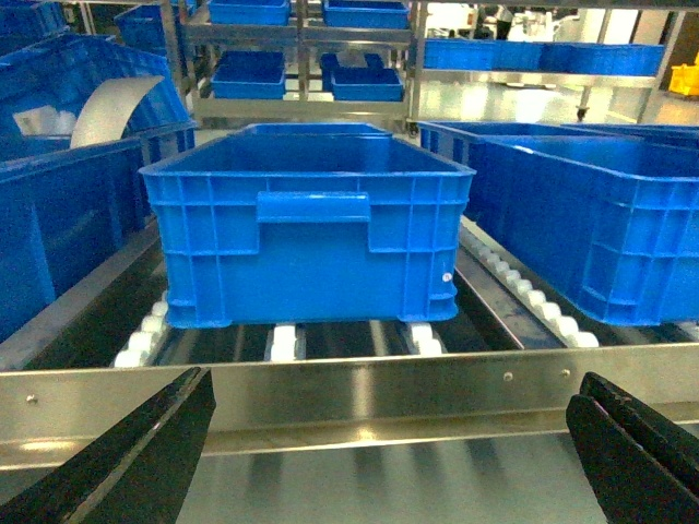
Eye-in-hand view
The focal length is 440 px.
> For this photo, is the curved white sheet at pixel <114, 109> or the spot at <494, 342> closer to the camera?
Closer: the spot at <494, 342>
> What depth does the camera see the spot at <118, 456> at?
Its depth is about 0.07 m.
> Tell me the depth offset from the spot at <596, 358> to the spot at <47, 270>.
It's 0.08 m deeper.
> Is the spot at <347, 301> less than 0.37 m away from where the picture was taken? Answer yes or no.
no
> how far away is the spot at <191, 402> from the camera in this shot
0.09 m from the camera.
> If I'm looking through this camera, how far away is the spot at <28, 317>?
Estimated at 0.48 m.
